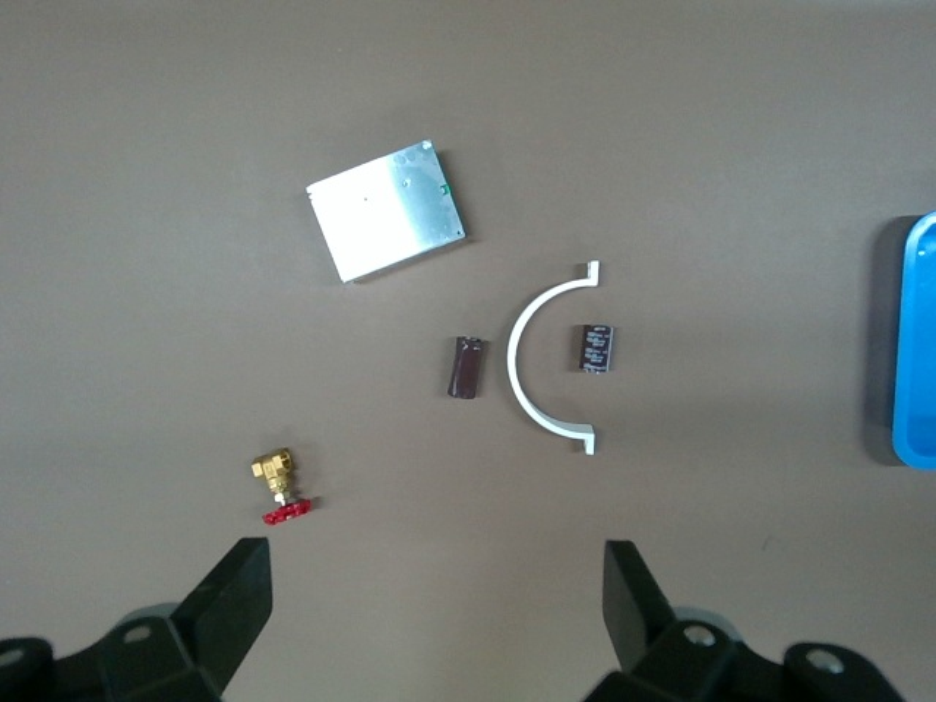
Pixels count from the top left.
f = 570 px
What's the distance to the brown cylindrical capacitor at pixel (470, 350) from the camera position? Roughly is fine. 58 centimeters
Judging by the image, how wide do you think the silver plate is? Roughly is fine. 13 centimeters
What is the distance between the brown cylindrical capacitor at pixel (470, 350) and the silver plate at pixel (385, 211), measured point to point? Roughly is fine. 16 centimeters
